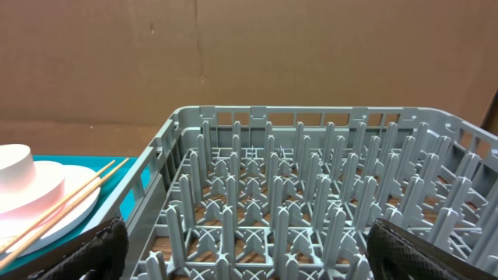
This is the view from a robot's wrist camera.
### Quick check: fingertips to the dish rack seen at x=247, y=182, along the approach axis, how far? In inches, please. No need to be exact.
approximately 10 in

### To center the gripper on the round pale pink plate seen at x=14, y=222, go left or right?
left

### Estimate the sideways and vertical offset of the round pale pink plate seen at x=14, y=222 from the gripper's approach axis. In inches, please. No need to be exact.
left by 11 in, down by 5 in

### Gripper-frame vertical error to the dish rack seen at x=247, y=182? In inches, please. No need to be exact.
down by 6 in

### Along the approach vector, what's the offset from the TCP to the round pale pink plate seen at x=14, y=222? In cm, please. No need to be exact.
approximately 15 cm

